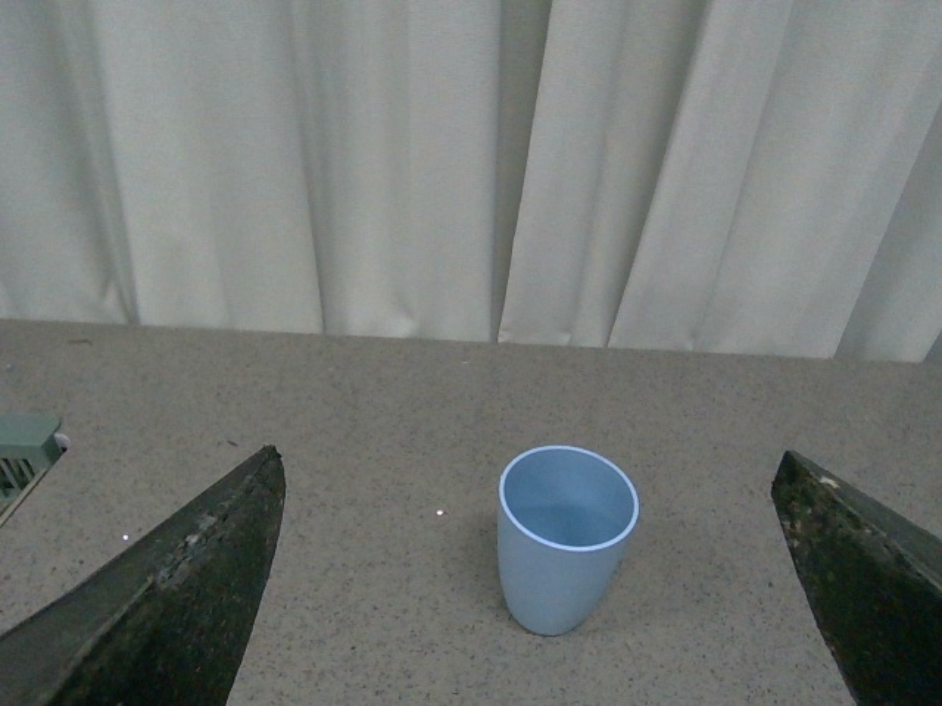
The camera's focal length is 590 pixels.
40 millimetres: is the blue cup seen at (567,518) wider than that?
Yes
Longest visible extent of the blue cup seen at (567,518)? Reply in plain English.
113 millimetres end to end.
